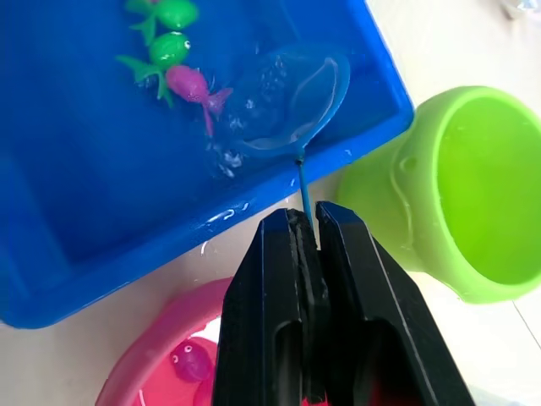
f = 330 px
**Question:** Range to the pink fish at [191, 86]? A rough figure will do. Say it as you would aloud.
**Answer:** Seven inches.

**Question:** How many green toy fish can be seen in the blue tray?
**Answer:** Two

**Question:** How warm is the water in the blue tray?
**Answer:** I can't tell the water's temperature from a photo.

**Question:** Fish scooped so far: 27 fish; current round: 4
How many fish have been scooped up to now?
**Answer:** 27 fish

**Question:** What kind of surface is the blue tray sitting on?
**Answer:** A pale, light-coloured surface

